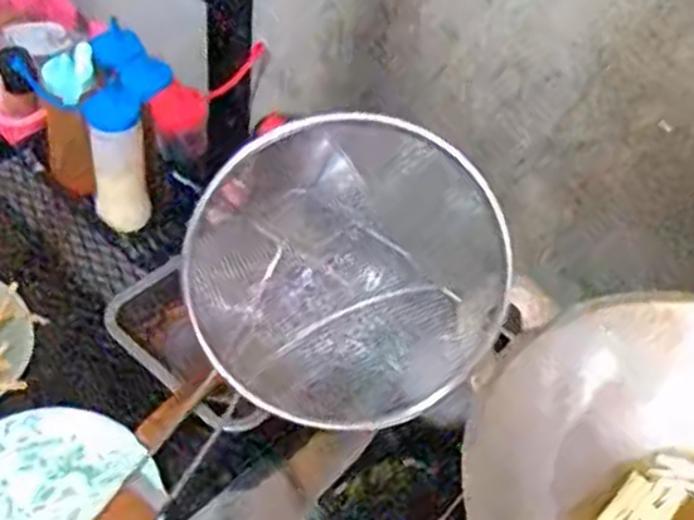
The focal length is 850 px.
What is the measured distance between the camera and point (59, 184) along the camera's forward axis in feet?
3.518

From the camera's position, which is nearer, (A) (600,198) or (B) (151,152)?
(A) (600,198)

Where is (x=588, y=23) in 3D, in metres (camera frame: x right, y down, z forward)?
(0.191, -0.190, 0.707)

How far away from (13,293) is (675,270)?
674 mm

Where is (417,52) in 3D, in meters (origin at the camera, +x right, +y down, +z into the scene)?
(0.068, -0.206, 0.855)

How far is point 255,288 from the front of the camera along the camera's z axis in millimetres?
543

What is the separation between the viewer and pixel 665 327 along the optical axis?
689mm

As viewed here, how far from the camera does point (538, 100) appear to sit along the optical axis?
778mm

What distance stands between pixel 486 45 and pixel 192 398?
16.49 inches

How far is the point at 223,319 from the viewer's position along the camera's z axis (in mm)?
524

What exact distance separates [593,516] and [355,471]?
8.93 inches

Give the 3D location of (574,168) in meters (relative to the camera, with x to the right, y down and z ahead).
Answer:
(0.201, -0.083, 0.793)

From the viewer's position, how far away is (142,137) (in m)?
0.990

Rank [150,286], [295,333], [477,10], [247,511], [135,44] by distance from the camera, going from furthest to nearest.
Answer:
[247,511] → [135,44] → [150,286] → [477,10] → [295,333]

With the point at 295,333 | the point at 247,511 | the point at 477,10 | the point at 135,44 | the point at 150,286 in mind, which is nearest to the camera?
the point at 295,333

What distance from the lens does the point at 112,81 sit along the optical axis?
97.8 cm

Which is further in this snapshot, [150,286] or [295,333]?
[150,286]

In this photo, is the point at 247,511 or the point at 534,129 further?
the point at 247,511

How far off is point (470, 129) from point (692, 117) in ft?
0.693

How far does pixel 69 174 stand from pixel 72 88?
0.490ft

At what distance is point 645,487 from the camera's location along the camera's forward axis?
676 millimetres

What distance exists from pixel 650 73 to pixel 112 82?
58.4cm

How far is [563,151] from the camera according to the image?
0.791 m
